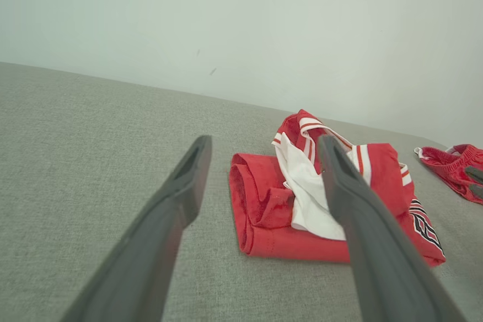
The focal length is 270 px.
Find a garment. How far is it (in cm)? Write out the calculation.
Pixel: (446, 162)
Endpoints: (447, 184), (472, 145)
Size in the image = √((472 − 447)² + (184 − 145)²) = 46 px
Real size ≈ 7.8 cm
Distance from the camera = focal length × real size ÷ size in the image = 270 × 7.8 ÷ 46 = 45.8 cm
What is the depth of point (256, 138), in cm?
36.5
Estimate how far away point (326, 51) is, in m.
0.604
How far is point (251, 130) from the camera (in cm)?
38.2
